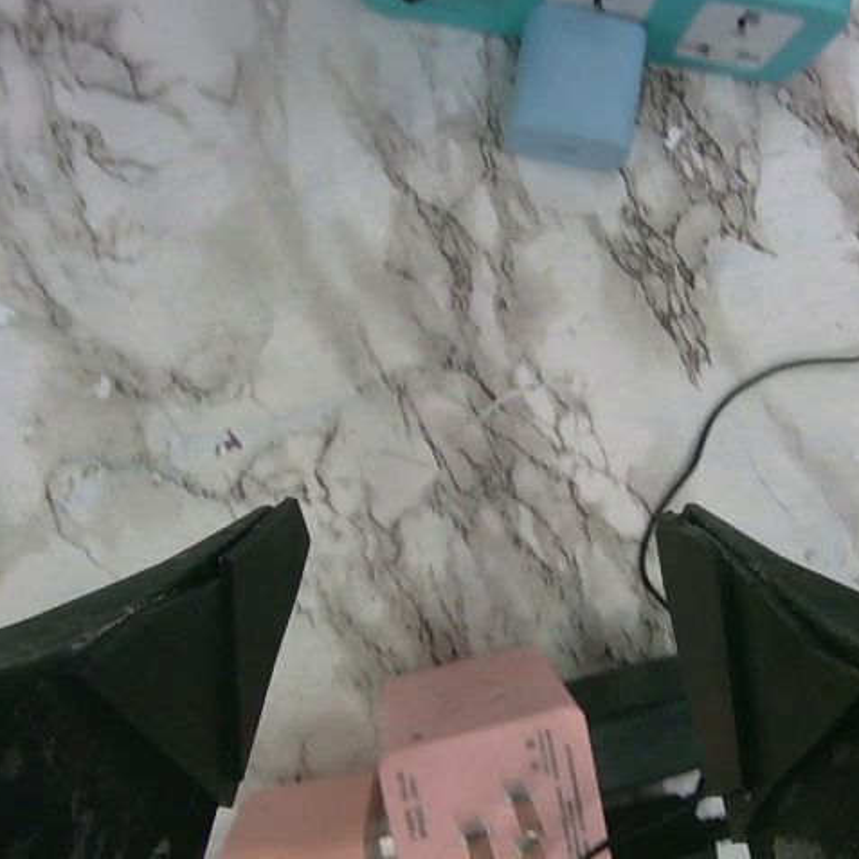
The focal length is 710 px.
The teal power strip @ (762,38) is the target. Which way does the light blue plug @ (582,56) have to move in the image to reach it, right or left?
Right
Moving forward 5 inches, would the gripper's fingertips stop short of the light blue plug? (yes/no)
Yes
